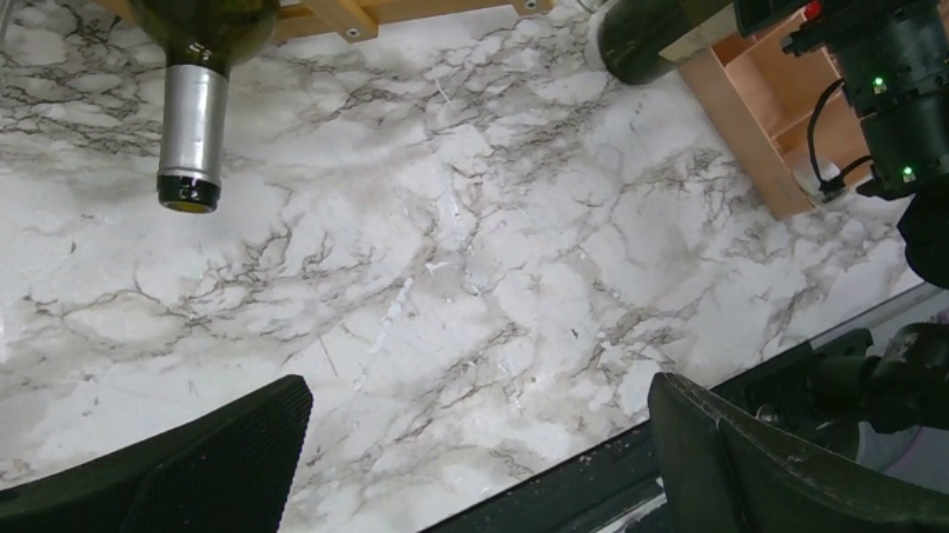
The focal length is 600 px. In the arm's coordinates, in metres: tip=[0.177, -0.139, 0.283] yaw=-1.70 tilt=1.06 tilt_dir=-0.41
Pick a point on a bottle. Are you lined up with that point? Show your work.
Bottle: at (206, 13)
Spot straight below the gripper: (305, 384)
Gap right in the picture ≈ -0.070 m
Gap up in the picture ≈ 0.179 m
Picture right, in the arm's axes = (cos(yaw), sin(yaw)) = (cos(-1.70), sin(-1.70)) = (-0.129, -0.992)
Picture up, in the arm's axes = (-sin(yaw), cos(yaw)) = (0.992, -0.129)
Move = gap right × picture right + gap up × picture up = -0.070 × (-0.129, -0.992) + 0.179 × (0.992, -0.129) = (0.187, 0.046) m
Goal = tip + move = (0.177, -0.139) + (0.187, 0.046) = (0.364, -0.093) m
Length of the move = √(0.187² + 0.046²) = 0.193 m
Lined up (within 0.02 m)? 0.193 ≥ 0.02, so no
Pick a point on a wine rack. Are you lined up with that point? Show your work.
Wine rack: at (344, 7)
Spot straight below the gripper: (305, 384)
Gap right in the picture ≈ -0.005 m (measured in the arm's xy plane; from this camera angle, the point appears right of the landing spot)
Gap up in the picture ≈ 0.199 m
Picture right, in the arm's axes = (cos(yaw), sin(yaw)) = (cos(-1.70), sin(-1.70)) = (-0.129, -0.992)
Picture up, in the arm's axes = (-sin(yaw), cos(yaw)) = (0.992, -0.129)
Move = gap right × picture right + gap up × picture up = -0.005 × (-0.129, -0.992) + 0.199 × (0.992, -0.129) = (0.198, -0.021) m
Goal = tip + move = (0.177, -0.139) + (0.198, -0.021) = (0.375, -0.160) m
Length of the move = √(0.198² + (-0.021)²) = 0.199 m
Lined up (within 0.02 m)? 0.199 ≥ 0.02, so no
